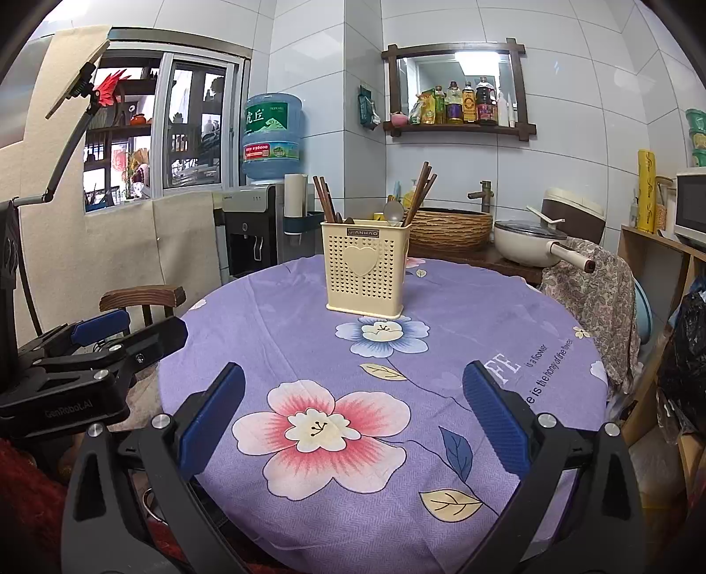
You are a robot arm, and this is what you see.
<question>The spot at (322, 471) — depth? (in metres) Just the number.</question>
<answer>0.180</answer>
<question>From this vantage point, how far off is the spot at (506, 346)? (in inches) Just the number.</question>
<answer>13.4</answer>
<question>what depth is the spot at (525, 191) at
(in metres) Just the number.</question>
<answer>1.029</answer>
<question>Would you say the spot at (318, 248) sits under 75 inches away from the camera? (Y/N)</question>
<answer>Y.</answer>
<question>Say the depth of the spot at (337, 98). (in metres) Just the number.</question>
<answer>0.966</answer>
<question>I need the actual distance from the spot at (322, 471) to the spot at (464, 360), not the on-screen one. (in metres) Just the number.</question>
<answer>0.227</answer>
